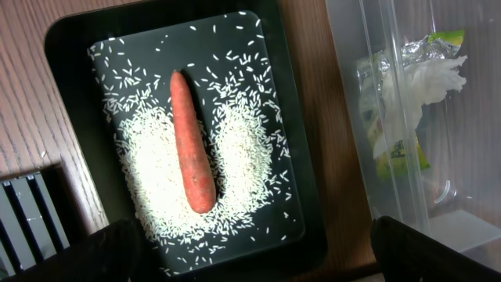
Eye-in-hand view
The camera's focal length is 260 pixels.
**by how far is the black tray at pixel <282, 259> above or below the gripper axis in the wrist cam image
Answer in inches. Answer in a sentence.**
The gripper-frame vertical offset from the gripper line to the black tray at pixel <282, 259> comes out to 6.5 inches down.

**Gripper needs to go left or right to reach the black tray at pixel <282, 259>? Answer in a sentence.**
To center on the black tray at pixel <282, 259>, the arm must translate right.

**The gripper tips — how far from the carrot in inches? Answer in a sentence.**
The carrot lies roughly 6.0 inches from the fingertips.

**In gripper-forward terms, how far away is the black tray at pixel <282, 259> from the tips in inches? Answer in a sentence.**
The black tray at pixel <282, 259> lies ahead of the gripper tips, along the gripper axis, by 4.8 inches.

